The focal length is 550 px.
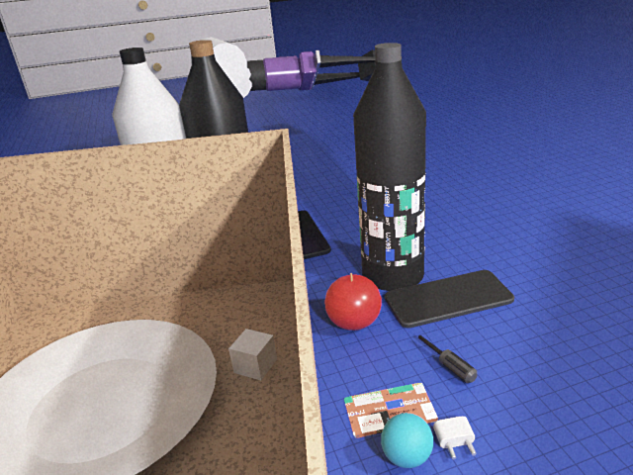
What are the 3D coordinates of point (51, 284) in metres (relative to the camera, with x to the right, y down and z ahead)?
(-0.354, 0.063, 0.751)

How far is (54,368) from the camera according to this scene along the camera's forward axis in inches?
25.36

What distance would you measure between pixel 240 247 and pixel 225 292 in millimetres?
69

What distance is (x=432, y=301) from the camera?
69.4 centimetres

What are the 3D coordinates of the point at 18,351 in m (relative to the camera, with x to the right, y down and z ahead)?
(-0.367, 0.141, 0.694)

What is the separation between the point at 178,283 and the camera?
76.6 centimetres

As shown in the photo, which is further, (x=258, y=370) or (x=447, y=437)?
(x=258, y=370)

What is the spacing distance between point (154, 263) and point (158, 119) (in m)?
0.19

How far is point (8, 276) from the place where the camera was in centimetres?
74.0

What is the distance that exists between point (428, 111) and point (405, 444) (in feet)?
3.55

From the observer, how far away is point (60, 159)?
2.192 ft

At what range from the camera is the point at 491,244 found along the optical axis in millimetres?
814

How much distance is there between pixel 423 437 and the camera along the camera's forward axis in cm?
47.6

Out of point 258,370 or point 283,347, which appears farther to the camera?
point 283,347

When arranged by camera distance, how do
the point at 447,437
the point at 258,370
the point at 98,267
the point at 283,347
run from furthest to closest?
the point at 98,267
the point at 283,347
the point at 258,370
the point at 447,437

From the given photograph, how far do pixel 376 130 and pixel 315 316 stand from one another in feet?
0.81

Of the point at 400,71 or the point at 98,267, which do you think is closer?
the point at 400,71

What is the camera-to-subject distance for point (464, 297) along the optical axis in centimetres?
69.5

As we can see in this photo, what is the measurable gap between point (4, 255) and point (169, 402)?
320mm

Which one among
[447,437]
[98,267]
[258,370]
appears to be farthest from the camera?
[98,267]

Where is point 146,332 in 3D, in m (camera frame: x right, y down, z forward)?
(-0.206, 0.116, 0.677)

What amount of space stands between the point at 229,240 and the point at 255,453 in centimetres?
30.0

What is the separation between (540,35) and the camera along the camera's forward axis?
7.024 ft
